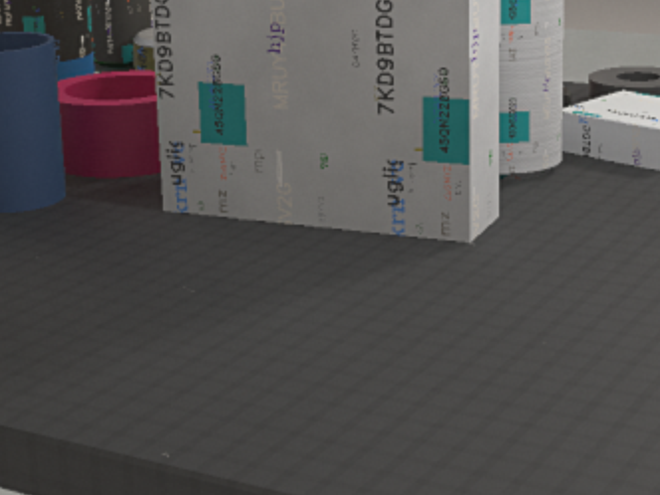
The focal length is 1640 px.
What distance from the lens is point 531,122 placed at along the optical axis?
3.298 feet

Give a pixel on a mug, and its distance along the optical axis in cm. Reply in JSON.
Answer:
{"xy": [4, 122], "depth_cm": 96.5}

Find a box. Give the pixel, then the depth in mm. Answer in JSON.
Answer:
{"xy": [647, 130], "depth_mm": 1028}

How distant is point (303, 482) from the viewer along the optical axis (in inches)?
24.80

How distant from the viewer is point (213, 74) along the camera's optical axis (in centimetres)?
93.4

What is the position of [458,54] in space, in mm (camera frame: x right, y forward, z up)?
(68, 872, 103)

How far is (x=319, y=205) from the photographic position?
93.2 cm

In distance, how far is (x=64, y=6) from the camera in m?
1.21

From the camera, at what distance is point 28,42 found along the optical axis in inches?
39.82

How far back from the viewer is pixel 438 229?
35.71 inches

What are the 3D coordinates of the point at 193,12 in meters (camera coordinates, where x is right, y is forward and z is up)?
(-0.078, 0.927, 0.134)

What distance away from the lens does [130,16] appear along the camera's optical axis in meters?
1.37
